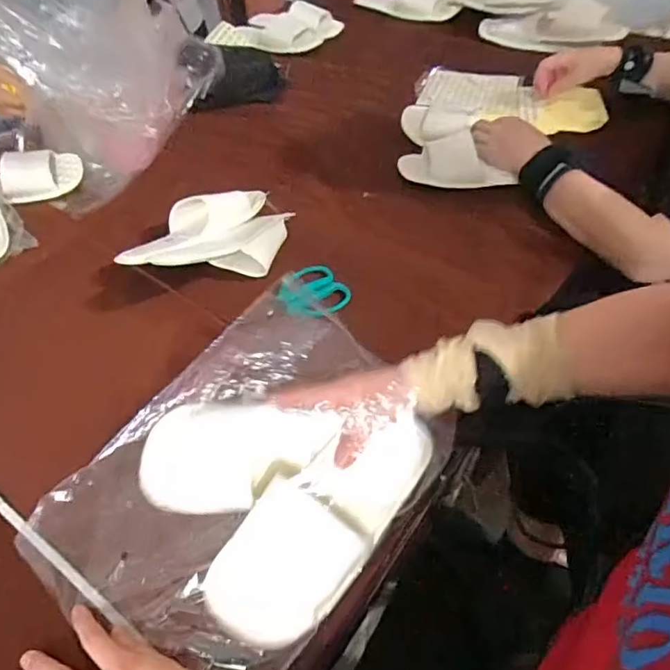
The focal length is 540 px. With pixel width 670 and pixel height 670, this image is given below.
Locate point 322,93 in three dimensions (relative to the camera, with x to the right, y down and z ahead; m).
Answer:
(-0.027, -0.473, 1.088)

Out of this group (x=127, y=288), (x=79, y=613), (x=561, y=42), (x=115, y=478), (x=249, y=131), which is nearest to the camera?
(x=79, y=613)

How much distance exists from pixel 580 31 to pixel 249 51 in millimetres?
691

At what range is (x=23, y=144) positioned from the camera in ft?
3.208

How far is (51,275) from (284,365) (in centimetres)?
40.6

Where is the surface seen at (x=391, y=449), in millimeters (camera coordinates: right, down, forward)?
(51, 104, 488)

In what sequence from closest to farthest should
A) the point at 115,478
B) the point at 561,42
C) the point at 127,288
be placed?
the point at 115,478 → the point at 127,288 → the point at 561,42

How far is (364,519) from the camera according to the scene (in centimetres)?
46.7

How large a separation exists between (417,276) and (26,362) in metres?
0.531

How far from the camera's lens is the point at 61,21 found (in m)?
0.971

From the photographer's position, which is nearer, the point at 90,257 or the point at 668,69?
the point at 90,257

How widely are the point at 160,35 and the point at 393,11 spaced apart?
72.9cm

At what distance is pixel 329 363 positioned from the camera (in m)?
0.567

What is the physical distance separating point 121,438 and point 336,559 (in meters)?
0.253

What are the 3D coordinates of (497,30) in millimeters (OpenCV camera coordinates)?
(350, -661, 1239)

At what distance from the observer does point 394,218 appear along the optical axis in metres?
0.805

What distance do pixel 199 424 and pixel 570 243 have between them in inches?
21.99

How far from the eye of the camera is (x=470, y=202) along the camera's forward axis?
0.841 m

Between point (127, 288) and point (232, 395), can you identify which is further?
point (127, 288)

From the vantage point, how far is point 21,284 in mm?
726

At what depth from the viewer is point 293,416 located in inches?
19.89

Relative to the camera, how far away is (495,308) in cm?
73.3

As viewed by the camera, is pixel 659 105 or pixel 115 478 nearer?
pixel 115 478
